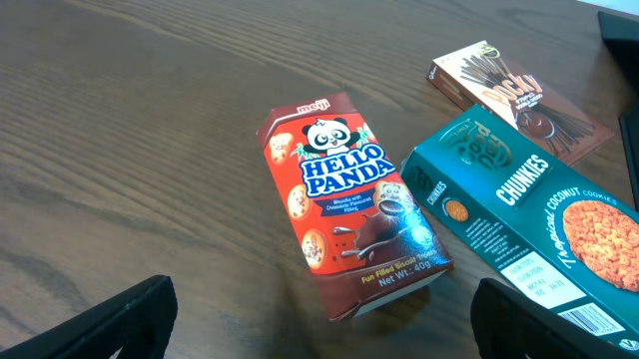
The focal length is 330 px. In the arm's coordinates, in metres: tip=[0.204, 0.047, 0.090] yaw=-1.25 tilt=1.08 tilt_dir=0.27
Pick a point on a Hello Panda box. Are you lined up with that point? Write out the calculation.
Hello Panda box: pixel (373, 250)
Where the gripper would land if lowered vertically: (301, 348)
Offset right in the picture ≈ 0.035 m
Offset up in the picture ≈ 0.042 m
Picture right, in the arm's axes = (cos(yaw), sin(yaw)) = (cos(-1.25), sin(-1.25)) = (0.315, -0.949)
Picture up, in the arm's axes = (-sin(yaw), cos(yaw)) = (0.949, 0.315)
Move = offset right × picture right + offset up × picture up = 0.035 × (0.315, -0.949) + 0.042 × (0.949, 0.315) = (0.051, -0.020) m
Target = tip + move = (0.204, 0.047) + (0.051, -0.020) = (0.255, 0.027) m
Length of the move = √(0.051² + (-0.020)²) = 0.055 m
Lined up (within 0.02 m)? 0.055 ≥ 0.02, so no
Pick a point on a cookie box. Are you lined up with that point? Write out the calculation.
Cookie box: pixel (544, 224)
Where the gripper would land if lowered vertically: (301, 348)
Offset right in the picture ≈ 0.139 m
Offset up in the picture ≈ 0.061 m
Picture right, in the arm's axes = (cos(yaw), sin(yaw)) = (cos(-1.25), sin(-1.25)) = (0.315, -0.949)
Picture up, in the arm's axes = (-sin(yaw), cos(yaw)) = (0.949, 0.315)
Move = offset right × picture right + offset up × picture up = 0.139 × (0.315, -0.949) + 0.061 × (0.949, 0.315) = (0.102, -0.113) m
Target = tip + move = (0.204, 0.047) + (0.102, -0.113) = (0.306, -0.066) m
Length of the move = √(0.102² + (-0.113)²) = 0.152 m
Lined up (within 0.02 m)? 0.152 ≥ 0.02, so no
